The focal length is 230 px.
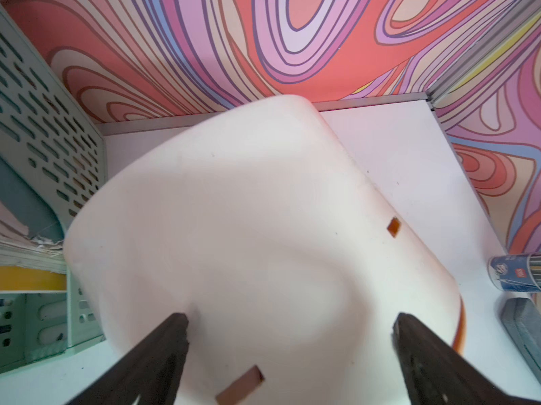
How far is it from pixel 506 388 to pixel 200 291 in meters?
0.58

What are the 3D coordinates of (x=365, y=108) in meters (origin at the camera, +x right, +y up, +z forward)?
(0.217, 0.201, 0.496)

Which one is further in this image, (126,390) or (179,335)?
(179,335)

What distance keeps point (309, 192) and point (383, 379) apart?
86mm

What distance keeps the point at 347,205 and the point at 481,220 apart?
1.824ft

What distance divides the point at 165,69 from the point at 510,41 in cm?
67.7

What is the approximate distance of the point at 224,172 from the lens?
4.70 inches

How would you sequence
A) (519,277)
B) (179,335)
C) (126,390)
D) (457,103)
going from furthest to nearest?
(457,103), (519,277), (179,335), (126,390)

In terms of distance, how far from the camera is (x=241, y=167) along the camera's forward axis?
12.1 centimetres

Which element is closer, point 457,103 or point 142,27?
point 142,27

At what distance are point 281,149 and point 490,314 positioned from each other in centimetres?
54.9

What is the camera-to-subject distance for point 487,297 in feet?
1.35

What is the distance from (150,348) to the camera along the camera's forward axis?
7.9 centimetres

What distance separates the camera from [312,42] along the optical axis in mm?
368

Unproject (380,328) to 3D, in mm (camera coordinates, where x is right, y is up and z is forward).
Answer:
(52, -55, 102)

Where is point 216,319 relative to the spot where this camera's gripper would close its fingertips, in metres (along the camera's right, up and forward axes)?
(-0.032, 0.001, 0.007)

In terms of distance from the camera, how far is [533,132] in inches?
16.57

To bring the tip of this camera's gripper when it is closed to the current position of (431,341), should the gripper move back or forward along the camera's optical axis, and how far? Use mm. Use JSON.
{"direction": "back", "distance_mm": 24}

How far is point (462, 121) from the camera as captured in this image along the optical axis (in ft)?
1.79

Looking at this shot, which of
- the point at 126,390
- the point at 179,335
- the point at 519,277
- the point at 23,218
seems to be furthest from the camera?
the point at 519,277

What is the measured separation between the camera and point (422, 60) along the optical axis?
0.48 m

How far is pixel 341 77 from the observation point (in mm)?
456

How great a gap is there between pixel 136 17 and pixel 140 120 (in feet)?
0.52

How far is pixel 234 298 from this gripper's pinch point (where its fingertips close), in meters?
0.03

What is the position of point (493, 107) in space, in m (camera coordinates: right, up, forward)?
(0.519, 0.208, 0.477)

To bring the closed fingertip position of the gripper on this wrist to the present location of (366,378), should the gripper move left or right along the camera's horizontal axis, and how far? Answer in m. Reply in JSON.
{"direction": "right", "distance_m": 0.032}
